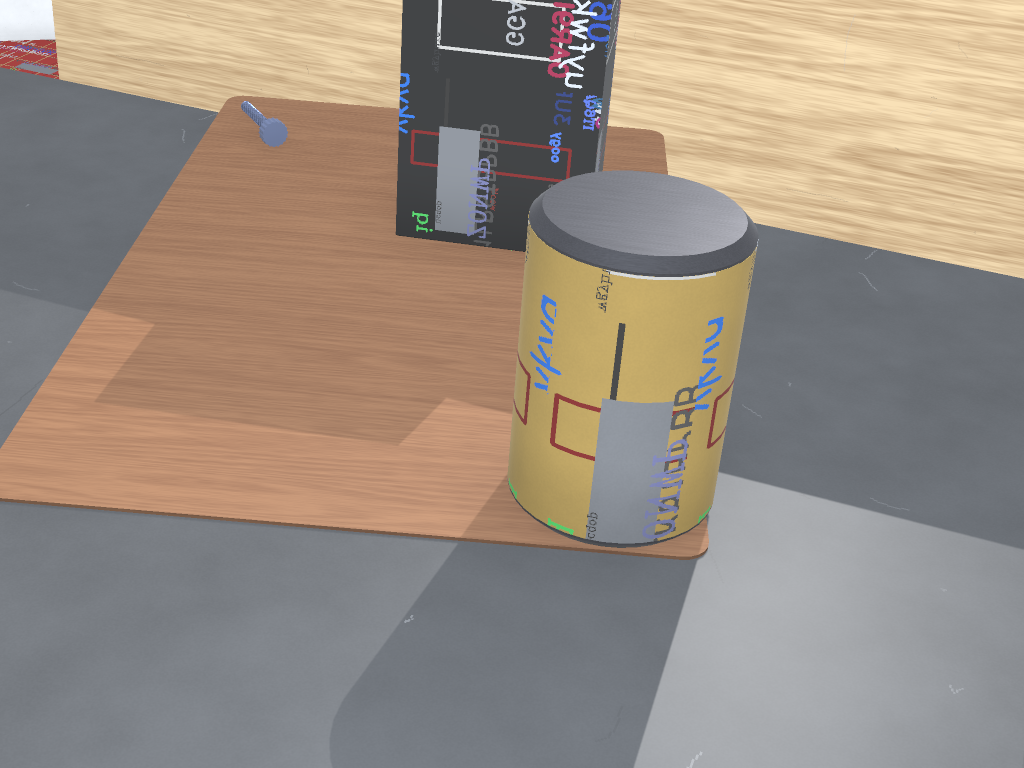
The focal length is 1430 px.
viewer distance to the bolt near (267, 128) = 76.3cm
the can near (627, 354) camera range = 44.4cm
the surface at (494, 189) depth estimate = 66.6cm
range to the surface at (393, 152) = 77.6cm
